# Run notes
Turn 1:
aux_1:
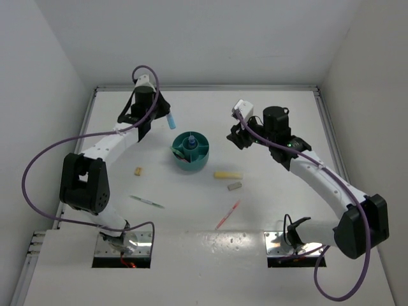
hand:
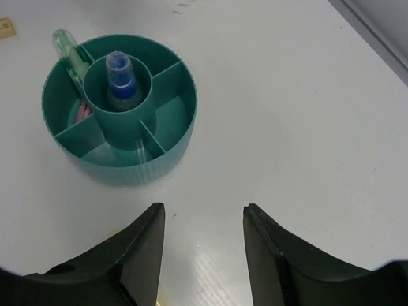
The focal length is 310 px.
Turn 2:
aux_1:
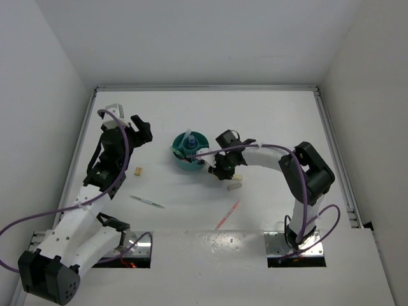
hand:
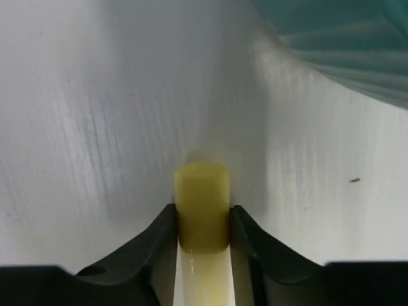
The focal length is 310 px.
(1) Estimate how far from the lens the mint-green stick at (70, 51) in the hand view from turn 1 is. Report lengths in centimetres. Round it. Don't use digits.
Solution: Thirty centimetres
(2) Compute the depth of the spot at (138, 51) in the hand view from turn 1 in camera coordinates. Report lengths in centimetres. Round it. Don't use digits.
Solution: Thirty-five centimetres
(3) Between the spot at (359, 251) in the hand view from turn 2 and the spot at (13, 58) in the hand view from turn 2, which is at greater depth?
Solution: The spot at (359, 251) in the hand view from turn 2
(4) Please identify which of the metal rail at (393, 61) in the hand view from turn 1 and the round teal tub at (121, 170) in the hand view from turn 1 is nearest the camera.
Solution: The round teal tub
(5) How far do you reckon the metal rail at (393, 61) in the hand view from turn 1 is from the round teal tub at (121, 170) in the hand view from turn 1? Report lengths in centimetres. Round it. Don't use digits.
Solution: Forty-five centimetres
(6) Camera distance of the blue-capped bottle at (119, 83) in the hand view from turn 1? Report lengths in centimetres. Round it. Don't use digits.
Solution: Twenty-six centimetres
